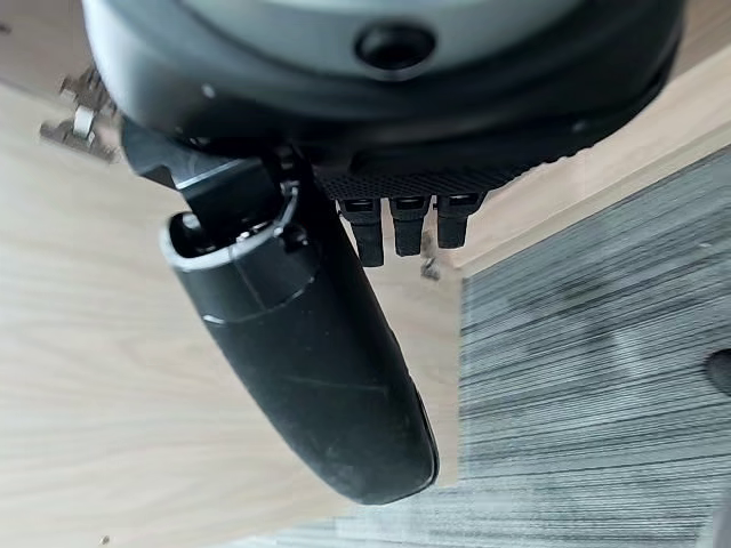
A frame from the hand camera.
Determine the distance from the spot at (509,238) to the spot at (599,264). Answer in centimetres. 15.2cm
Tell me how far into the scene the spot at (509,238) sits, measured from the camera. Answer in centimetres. 65.7cm
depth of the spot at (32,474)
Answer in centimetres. 28.3cm
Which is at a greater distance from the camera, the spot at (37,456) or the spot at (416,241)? the spot at (37,456)
